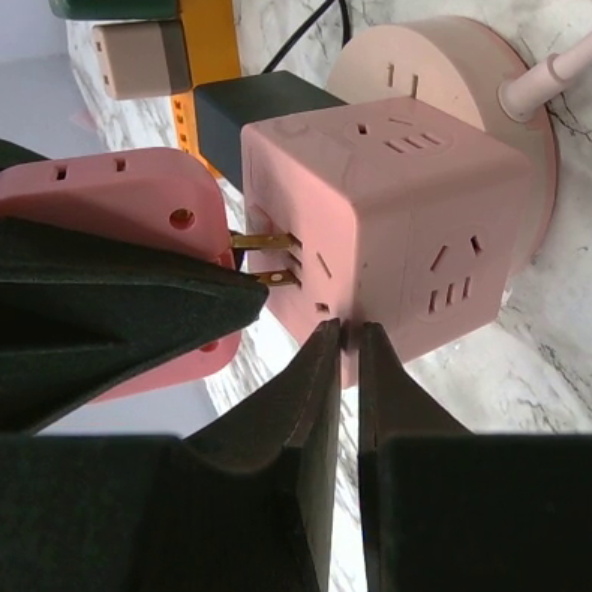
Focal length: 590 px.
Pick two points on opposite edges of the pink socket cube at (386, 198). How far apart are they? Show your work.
True size ≈ 7.6 cm
Edges: (373, 104), (410, 359)
Size in the image = sqrt((410 - 373)^2 + (359 - 104)^2) = 258 px
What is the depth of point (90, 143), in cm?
79.2
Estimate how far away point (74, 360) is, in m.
0.138
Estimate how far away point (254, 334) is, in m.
0.486
